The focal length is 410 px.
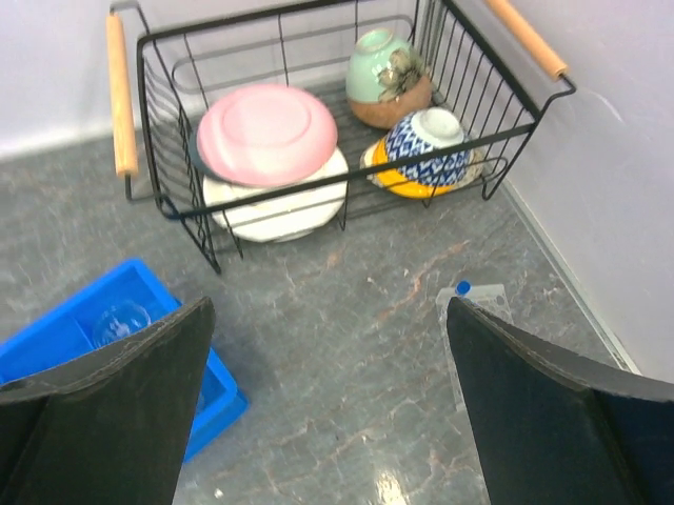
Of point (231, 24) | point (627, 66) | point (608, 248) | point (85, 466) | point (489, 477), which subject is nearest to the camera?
point (85, 466)

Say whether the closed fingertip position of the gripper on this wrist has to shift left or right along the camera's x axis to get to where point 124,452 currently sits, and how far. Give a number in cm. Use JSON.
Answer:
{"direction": "left", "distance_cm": 4.3}

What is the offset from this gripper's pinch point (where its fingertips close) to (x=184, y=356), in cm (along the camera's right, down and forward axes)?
(-4.2, 1.0, -2.7)

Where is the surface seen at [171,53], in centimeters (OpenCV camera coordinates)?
(-23.3, -28.5, 58.0)

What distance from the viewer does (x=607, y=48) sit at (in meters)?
0.41

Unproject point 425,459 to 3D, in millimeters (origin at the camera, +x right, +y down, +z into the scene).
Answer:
(95, 214, 425)

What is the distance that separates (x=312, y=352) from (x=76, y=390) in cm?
41.9

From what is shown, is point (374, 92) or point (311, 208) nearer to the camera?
point (311, 208)

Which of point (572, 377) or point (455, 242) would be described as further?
point (455, 242)

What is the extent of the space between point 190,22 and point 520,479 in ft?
2.02

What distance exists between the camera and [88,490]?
0.247 ft

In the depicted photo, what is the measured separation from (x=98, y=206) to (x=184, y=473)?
1.269 ft

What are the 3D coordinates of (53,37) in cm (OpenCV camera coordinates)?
(-37.9, -29.1, 54.9)

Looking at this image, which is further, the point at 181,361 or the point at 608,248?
the point at 608,248

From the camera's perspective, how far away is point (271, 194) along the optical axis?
1.384 feet

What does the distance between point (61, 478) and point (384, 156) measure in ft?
1.70

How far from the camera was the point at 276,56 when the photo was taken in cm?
64.6

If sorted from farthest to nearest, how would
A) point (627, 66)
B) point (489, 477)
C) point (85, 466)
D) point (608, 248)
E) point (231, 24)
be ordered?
point (231, 24)
point (608, 248)
point (627, 66)
point (489, 477)
point (85, 466)

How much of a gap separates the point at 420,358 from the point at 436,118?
29.2 cm

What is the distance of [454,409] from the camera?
0.45m

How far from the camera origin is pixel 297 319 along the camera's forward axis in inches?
19.78

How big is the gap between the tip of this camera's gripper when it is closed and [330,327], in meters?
0.35

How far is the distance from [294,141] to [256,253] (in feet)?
0.51

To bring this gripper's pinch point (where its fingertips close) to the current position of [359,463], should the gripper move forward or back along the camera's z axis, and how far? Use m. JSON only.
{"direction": "forward", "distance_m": 0.275}

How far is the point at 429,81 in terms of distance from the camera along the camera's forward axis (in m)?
0.60

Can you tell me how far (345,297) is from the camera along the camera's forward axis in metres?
0.52

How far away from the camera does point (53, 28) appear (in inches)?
21.29
